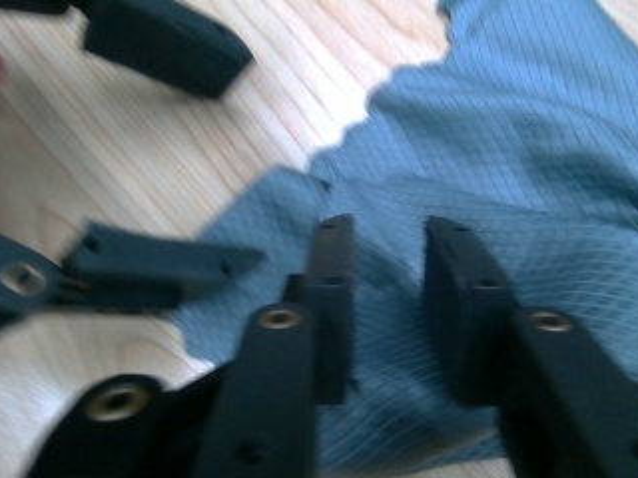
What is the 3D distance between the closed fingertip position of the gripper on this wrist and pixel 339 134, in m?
0.048

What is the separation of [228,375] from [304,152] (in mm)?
90

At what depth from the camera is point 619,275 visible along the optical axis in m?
0.083

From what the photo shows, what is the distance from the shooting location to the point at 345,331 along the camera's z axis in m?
0.069

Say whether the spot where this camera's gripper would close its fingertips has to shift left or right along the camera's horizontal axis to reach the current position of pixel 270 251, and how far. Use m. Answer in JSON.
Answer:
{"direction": "left", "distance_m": 0.030}

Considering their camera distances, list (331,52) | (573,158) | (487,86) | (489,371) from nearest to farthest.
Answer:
(489,371)
(573,158)
(487,86)
(331,52)

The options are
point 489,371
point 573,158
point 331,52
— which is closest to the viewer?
point 489,371

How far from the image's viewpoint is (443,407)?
0.081 meters

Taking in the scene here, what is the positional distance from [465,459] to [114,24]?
0.133m

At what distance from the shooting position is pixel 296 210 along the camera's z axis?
0.358ft

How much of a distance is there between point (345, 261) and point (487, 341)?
0.088 ft

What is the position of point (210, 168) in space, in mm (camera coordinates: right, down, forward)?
(-32, -21, 133)

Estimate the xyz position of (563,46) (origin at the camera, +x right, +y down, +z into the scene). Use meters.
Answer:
(0.081, -0.064, 0.137)

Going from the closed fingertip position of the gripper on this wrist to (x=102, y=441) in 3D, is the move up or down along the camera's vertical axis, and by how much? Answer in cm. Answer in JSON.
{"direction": "down", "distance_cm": 1.6}

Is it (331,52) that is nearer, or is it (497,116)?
(497,116)

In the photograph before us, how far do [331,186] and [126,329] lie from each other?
6.6 cm

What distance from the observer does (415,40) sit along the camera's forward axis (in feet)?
0.487

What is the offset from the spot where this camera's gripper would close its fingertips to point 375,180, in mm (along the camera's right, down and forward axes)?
(-2, -23, 10)

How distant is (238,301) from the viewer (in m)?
0.104

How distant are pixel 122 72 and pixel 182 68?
0.102 feet

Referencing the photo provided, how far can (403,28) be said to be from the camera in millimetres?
150

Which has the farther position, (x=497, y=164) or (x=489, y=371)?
(x=497, y=164)

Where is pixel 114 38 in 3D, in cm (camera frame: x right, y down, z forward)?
(-5.3, -5.2, 11.7)

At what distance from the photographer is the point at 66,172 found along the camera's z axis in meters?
0.134

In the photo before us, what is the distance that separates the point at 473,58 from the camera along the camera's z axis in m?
0.143

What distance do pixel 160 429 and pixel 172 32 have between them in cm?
10.1

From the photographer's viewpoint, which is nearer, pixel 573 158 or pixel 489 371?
pixel 489 371
